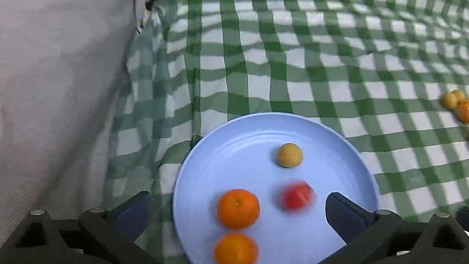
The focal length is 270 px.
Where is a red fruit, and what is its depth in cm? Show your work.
Position in the image: (297, 196)
Endpoints: (280, 202), (312, 191)
Span in the image = sqrt((312 - 280)^2 + (202 - 191)^2) = 34 px
Actual span: about 3.2 cm
Distance from the camera = focal length * actual span / span in the image = 270 * 3.2 / 34 = 25.4 cm
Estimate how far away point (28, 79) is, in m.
0.166
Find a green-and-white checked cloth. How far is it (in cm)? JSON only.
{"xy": [323, 49], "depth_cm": 39.7}
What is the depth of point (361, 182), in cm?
25.6
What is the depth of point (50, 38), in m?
0.195
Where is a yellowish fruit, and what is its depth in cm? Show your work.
Position in the image: (290, 155)
Endpoints: (276, 155), (302, 155)
Span in the image = 302 - 276 = 26 px
Actual span: about 2.6 cm
Distance from the camera = focal length * actual span / span in the image = 270 * 2.6 / 26 = 27.0 cm
